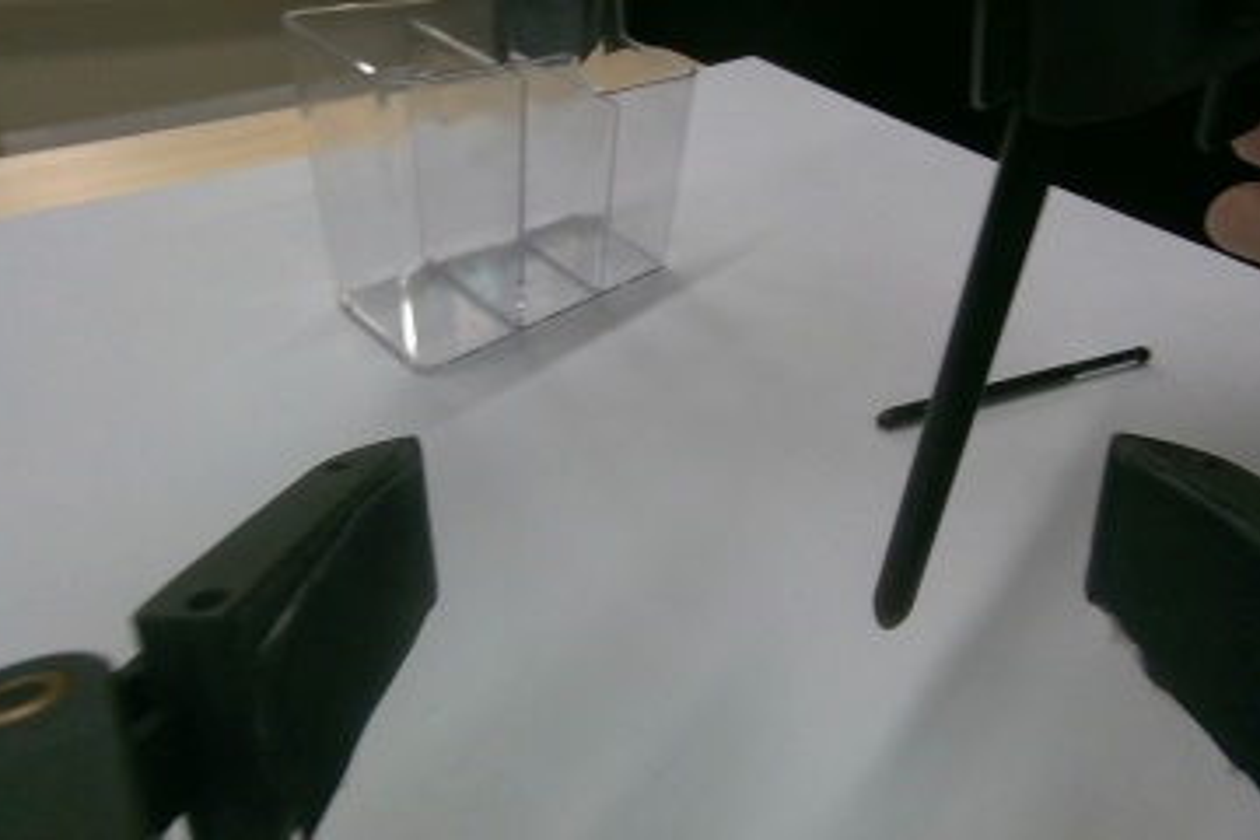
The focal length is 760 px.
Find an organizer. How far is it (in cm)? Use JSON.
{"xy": [498, 117], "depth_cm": 22.5}
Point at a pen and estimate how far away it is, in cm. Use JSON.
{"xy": [904, 414], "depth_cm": 27.9}
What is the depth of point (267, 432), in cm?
23.3
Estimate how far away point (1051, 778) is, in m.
0.189
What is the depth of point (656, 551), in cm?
22.3
